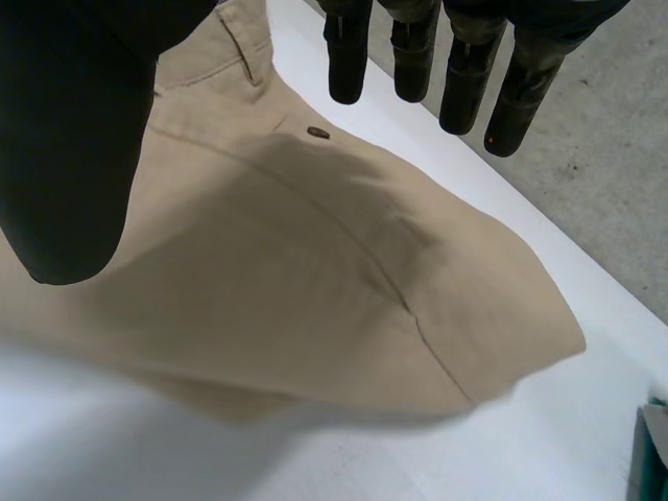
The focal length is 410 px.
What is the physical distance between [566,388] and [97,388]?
32.8cm

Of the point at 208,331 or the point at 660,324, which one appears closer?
the point at 208,331

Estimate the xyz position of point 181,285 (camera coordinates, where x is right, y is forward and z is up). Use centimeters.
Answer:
(-7.5, 20.7, -1.9)

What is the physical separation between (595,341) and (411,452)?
299mm

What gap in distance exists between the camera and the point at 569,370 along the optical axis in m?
0.35

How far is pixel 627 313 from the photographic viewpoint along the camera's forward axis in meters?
0.52

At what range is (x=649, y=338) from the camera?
49.8 cm

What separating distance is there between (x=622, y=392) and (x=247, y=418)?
354 millimetres

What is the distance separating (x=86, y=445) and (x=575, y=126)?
2.188 ft

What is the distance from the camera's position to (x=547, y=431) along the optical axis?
0.28 metres

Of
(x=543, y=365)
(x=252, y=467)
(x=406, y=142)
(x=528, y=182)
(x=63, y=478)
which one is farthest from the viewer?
(x=528, y=182)

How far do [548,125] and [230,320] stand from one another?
59.1cm

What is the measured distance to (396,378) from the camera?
0.24 m

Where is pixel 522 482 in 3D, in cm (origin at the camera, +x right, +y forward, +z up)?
(11.1, 23.6, -13.6)

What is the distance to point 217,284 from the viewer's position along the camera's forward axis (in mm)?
217

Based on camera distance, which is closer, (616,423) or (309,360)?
(309,360)

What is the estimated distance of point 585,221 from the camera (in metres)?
0.60

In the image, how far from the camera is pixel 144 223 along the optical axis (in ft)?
0.72

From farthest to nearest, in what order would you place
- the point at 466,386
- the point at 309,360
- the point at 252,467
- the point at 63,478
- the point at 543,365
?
the point at 543,365
the point at 466,386
the point at 309,360
the point at 252,467
the point at 63,478

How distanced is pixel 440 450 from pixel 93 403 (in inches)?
6.79

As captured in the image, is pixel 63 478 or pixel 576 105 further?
pixel 576 105

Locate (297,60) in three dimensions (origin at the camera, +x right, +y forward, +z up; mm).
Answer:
(-42, 532, 243)

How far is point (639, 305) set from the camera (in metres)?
0.57
